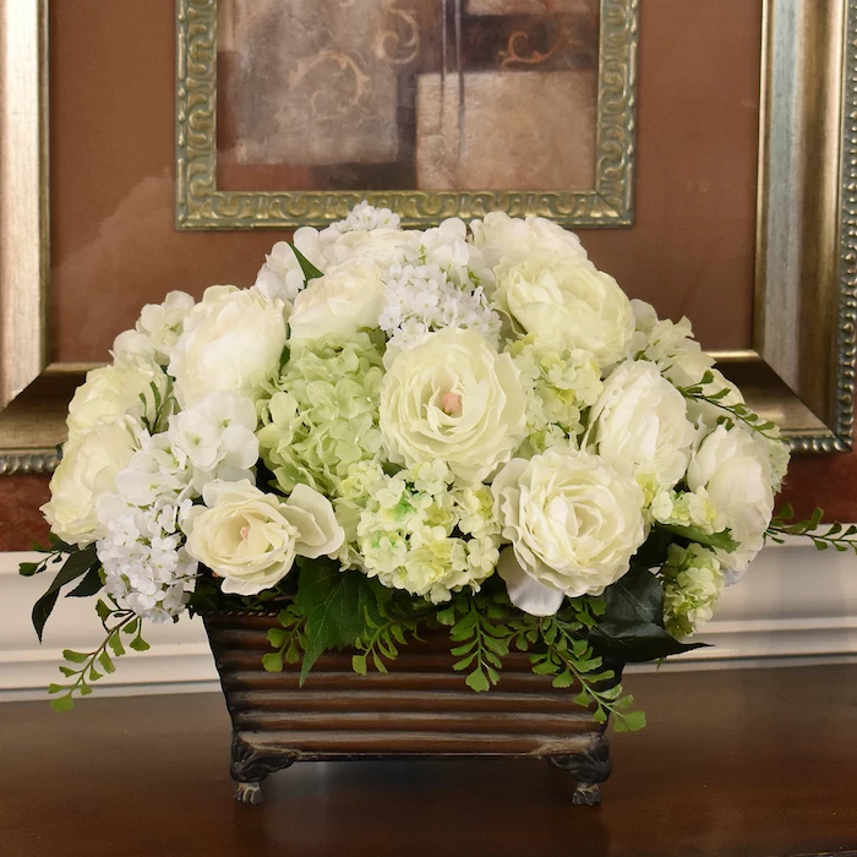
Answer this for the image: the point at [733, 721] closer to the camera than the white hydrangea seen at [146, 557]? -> No.
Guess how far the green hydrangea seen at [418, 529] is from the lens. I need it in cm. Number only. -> 91.2
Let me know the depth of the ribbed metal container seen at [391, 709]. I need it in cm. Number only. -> 103.4
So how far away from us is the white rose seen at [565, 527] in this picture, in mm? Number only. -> 901
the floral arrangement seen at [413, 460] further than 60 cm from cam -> Yes.
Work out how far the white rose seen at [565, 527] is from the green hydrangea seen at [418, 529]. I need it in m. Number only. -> 0.092
